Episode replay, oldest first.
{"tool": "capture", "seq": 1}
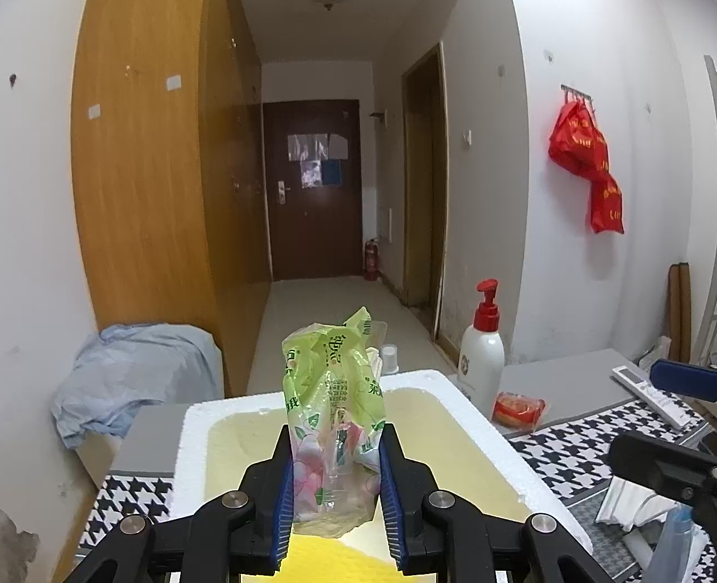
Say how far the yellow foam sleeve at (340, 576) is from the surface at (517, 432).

Approximately 30.1 cm.

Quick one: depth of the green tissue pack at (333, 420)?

About 10.6 cm.

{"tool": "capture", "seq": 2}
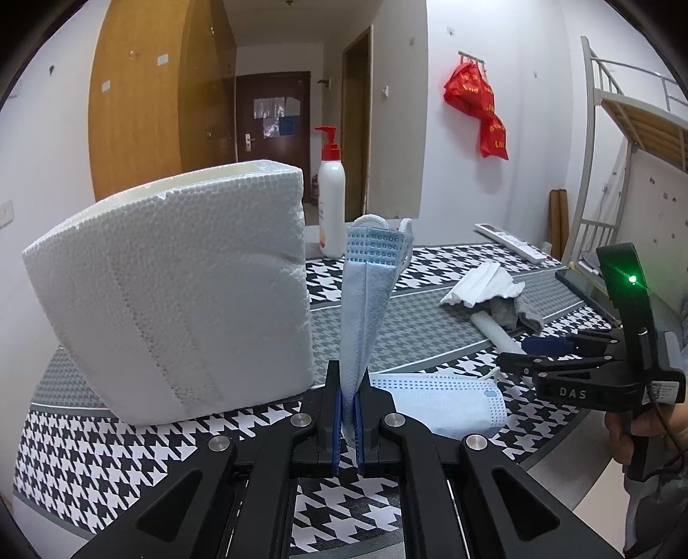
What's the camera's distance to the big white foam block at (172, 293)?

I'd estimate 11.4 cm.

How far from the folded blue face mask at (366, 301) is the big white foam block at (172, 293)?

It's about 9.8 cm.

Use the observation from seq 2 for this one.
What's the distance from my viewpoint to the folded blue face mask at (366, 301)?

About 9.0 cm from the camera.

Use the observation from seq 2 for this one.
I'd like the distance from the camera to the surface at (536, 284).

35.1 cm from the camera.

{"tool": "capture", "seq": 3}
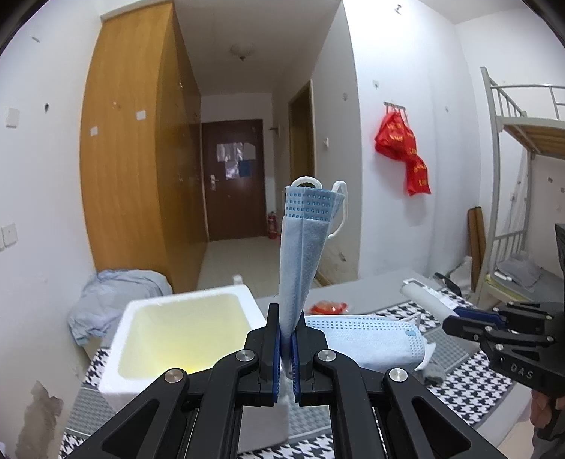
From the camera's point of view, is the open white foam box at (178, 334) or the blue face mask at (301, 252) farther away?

The open white foam box.

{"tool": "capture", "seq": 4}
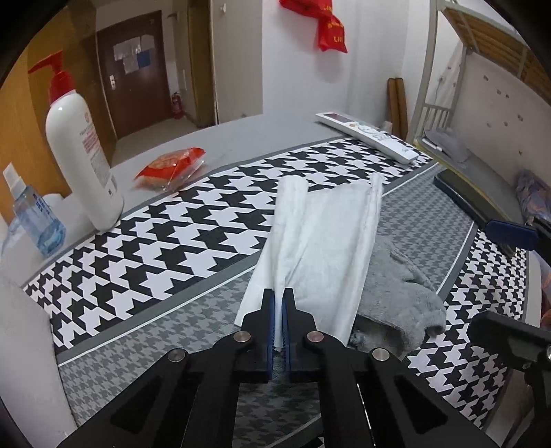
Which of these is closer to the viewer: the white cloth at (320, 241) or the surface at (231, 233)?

The white cloth at (320, 241) is nearer.

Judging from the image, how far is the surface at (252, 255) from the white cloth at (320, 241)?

5.3 cm

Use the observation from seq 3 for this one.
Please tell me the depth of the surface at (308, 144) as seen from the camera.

Maybe 246.0 cm.

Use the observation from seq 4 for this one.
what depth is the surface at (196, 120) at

Roughly 230.8 cm from the viewpoint.

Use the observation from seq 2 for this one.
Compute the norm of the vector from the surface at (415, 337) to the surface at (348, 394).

Around 17.4 cm.

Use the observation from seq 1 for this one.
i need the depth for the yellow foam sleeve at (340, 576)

18.9 cm from the camera.

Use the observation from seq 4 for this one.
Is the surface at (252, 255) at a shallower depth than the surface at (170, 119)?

yes

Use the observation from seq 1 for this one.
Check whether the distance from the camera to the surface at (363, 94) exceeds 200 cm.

yes

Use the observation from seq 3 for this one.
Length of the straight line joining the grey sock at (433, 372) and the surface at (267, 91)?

About 417.8 cm apart.

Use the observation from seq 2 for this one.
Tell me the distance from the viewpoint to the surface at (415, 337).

Somewhere near 25.6 cm.

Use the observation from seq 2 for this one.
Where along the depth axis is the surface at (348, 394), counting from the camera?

The camera is 9.6 cm from the surface at (348, 394).

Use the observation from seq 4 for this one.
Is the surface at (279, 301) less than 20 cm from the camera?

yes

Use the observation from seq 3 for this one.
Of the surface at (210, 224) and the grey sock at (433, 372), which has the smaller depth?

The grey sock at (433, 372), by the look of it.

